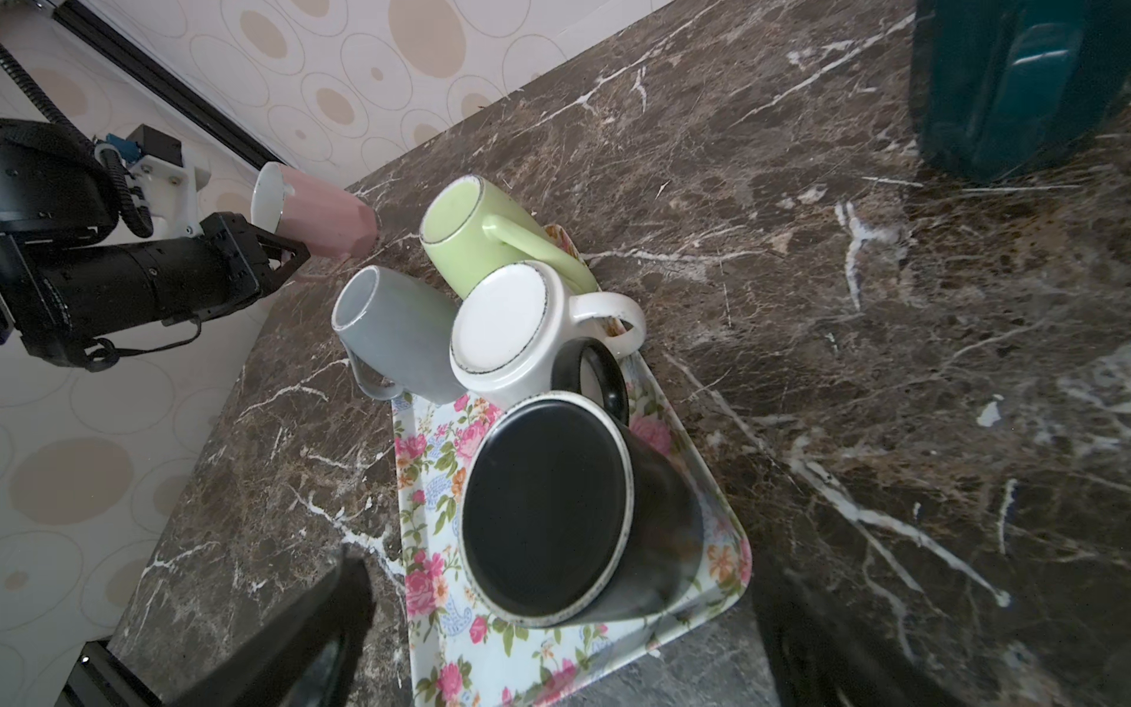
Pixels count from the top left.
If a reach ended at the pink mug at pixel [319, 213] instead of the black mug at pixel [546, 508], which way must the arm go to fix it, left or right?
Right.
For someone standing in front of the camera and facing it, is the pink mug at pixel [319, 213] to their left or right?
Right.
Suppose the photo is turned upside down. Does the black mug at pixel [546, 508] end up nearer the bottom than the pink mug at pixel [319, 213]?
No.
